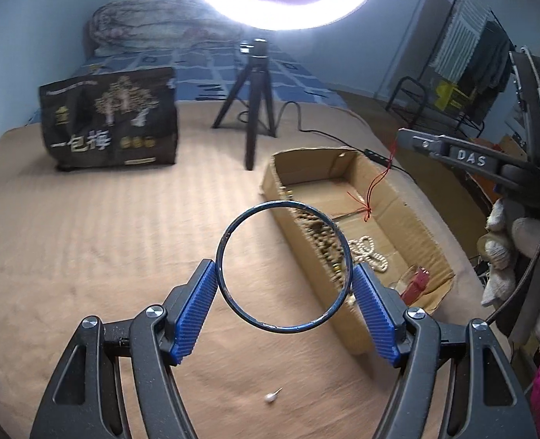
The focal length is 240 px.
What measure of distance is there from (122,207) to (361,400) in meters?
0.367

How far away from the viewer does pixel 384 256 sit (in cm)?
30.9

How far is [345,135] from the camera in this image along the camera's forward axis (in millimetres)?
520

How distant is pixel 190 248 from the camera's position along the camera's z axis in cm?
26.4

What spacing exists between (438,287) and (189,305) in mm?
318

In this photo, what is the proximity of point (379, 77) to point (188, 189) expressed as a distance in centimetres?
209.2

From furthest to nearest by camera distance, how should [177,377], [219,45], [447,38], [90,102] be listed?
[447,38]
[219,45]
[90,102]
[177,377]

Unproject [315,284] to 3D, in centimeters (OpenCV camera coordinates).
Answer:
(4.9, 7.2, 25.3)

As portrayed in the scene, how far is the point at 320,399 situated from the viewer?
186 millimetres

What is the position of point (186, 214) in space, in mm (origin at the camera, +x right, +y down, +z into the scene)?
(-107, -5, 292)

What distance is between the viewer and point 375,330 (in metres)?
0.081

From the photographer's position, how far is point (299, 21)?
0.241m

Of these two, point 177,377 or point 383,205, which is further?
point 383,205

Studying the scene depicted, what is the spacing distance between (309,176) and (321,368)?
269mm

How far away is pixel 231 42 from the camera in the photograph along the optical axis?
84.4 cm

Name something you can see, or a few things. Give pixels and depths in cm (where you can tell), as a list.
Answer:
- tripod [253,113]: 33.7 cm
- black printed bag [108,129]: 26.8 cm
- dark blue bangle [224,237]
- small pearl stud [271,396]: 18.0 cm
- cardboard box [278,175]

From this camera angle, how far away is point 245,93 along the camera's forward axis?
0.573 m

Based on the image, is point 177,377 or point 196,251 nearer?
point 177,377
